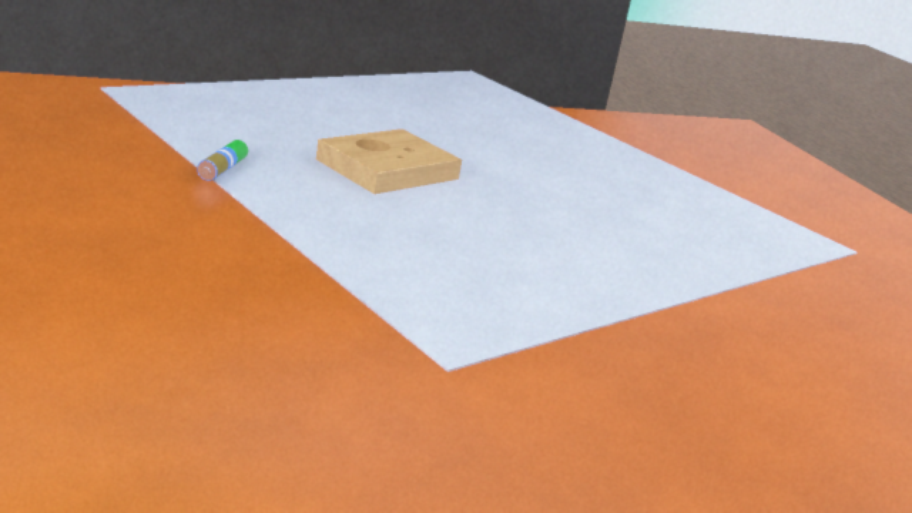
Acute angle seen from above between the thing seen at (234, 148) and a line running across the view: 77 degrees
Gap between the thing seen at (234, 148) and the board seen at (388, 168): 0.051 m
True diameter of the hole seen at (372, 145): 0.025 m
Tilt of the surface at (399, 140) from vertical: 90 degrees
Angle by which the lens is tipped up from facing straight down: 65 degrees
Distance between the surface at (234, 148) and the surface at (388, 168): 0.105 m
